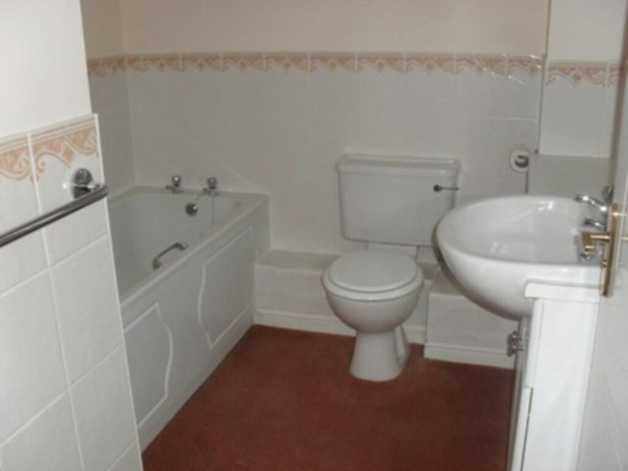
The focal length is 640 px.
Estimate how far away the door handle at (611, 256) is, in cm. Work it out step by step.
Edge pixels: (617, 204), (603, 296)
Real span ~ 13.7 cm
Apparent span = sqrt((617 - 603)**2 + (296 - 204)**2) = 93 px
Distance from the camera = focal length * real span / apparent span = 640 * 13.7 / 93 = 94.3 cm
